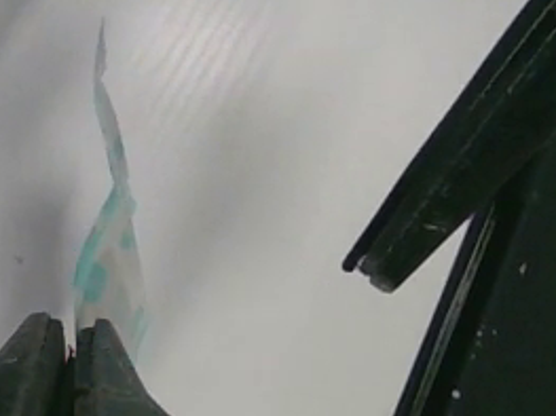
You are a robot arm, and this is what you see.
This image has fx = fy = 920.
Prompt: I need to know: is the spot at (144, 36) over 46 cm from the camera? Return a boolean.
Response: false

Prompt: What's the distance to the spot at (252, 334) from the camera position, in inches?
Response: 11.5 in

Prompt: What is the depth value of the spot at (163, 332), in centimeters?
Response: 27.5 cm

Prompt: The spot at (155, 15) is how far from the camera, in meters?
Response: 0.293 m

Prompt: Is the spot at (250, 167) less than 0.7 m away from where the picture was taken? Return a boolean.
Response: true

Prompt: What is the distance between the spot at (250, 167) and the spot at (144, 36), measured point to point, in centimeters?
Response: 5.4 cm

